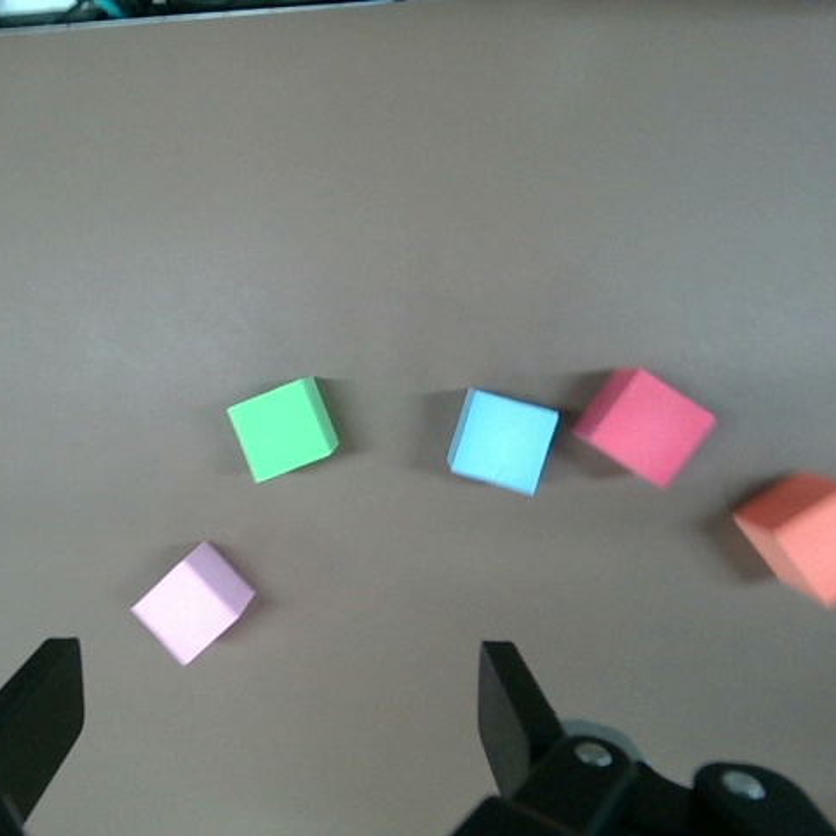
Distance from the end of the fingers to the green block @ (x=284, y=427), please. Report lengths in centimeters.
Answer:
It's 33.9 cm.
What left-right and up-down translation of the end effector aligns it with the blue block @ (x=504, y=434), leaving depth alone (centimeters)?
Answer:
About 13.8 cm right and 2.8 cm up.
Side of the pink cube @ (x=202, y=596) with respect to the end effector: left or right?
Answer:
For the pink cube @ (x=202, y=596), it's left.
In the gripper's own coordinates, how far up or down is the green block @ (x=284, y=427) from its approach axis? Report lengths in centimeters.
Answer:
Move 3.1 cm up.
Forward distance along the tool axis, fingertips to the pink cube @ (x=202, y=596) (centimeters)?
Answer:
The pink cube @ (x=202, y=596) is 34.8 cm ahead.
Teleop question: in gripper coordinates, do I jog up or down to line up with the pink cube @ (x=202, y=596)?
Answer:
Move the gripper down.
